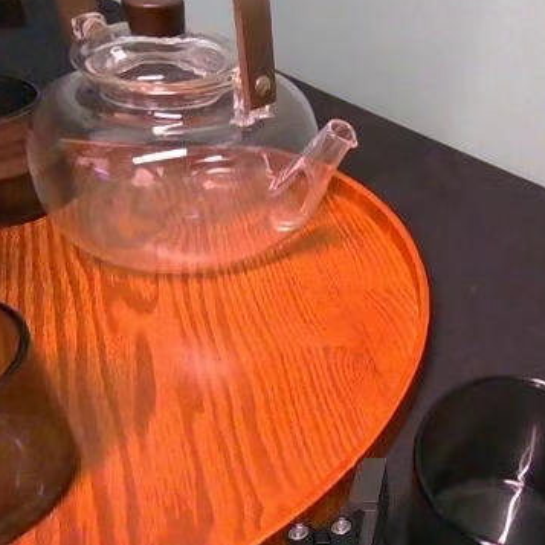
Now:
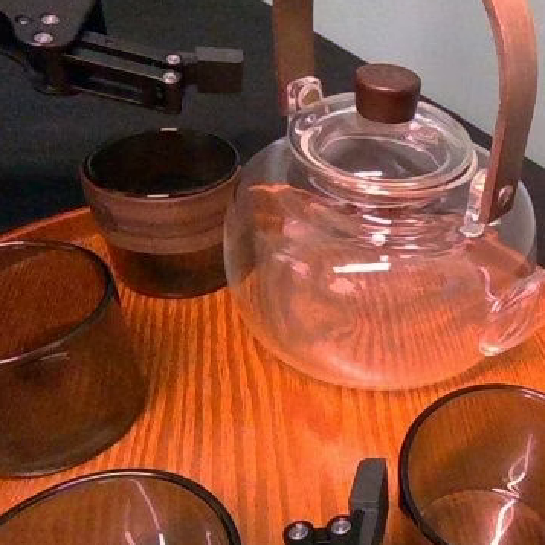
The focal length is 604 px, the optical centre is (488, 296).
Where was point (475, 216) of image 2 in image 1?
[241, 106]
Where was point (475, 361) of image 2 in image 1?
[274, 238]
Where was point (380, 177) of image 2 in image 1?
[162, 81]
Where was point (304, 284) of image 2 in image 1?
[108, 181]
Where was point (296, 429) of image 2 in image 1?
[119, 310]
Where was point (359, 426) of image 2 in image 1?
[174, 303]
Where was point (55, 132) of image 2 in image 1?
out of view
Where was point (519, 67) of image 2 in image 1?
out of view
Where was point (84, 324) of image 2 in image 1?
out of view
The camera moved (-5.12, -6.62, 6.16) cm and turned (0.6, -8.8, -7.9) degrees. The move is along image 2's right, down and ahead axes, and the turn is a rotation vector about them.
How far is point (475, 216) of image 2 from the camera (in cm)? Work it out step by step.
Same point in image 1: (241, 106)
Lens distortion: small
With the camera's turn undone = (241, 106) rotated by (-0.6, 8.8, 7.9) degrees = (370, 97)
Disparity in y = 97 − 216 = -119 px
Pixels from centre = 97 − 296 = -199 px
Depth = (focal length × move down − pixels from centre × move ahead) ÷ disparity = (604 × (-6.62) − (-199) × 6.16) ÷ (-119) = (-3998.48 − (-1225.84)) ÷ (-119) = -2772.64 ÷ (-119) = 23.3 cm
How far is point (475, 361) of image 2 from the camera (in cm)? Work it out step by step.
Same point in image 1: (274, 238)
Lens distortion: small
With the camera's turn undone = (274, 238) rotated by (-0.6, 8.8, 7.9) degrees = (383, 225)
Disparity in y = 225 − 361 = -136 px
Pixels from centre = 225 − 296 = -71 px
Depth = (focal length × move down − pixels from centre × move ahead) ÷ disparity = (604 × (-6.62) − (-71) × 6.16) ÷ (-136) = (-3998.48 − (-437.36)) ÷ (-136) = -3561.12 ÷ (-136) = 26.2 cm
